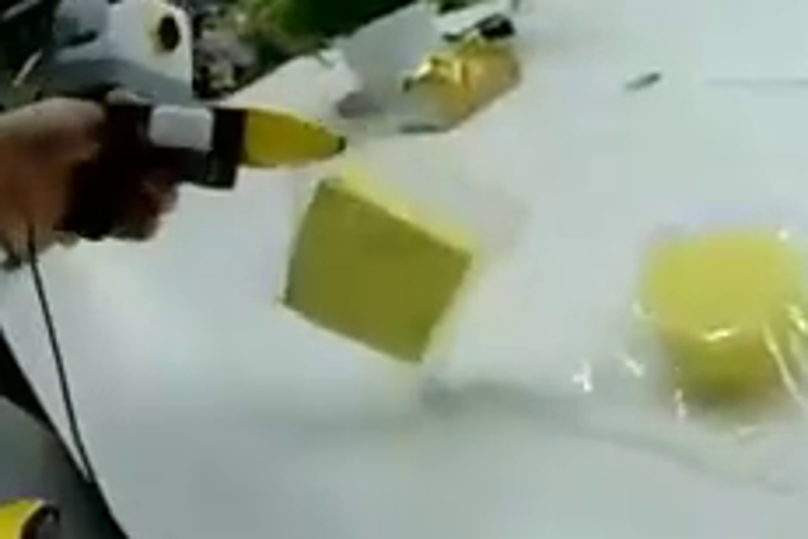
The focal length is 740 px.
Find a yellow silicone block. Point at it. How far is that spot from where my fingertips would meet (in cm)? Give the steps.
Where the fingertips would meet: pixel (540, 493), depth ~ 12.8 cm
Yellow silicone block: pixel (376, 271), depth ~ 35.3 cm
Forward = object depth - fingertip depth = 35.3 - 12.8 = 22.5 cm
Right of the fingertips ~ -6.1 cm
Down from the fingertips ~ -1.7 cm
Total distance = sqrt(forward**2 + right**2 + down**2) = sqrt(22.5**2 + (-6.1)**2 + (-1.7)**2) = 23.4 cm
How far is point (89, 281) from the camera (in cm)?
96.4
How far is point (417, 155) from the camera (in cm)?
81.7
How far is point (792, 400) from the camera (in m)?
0.288
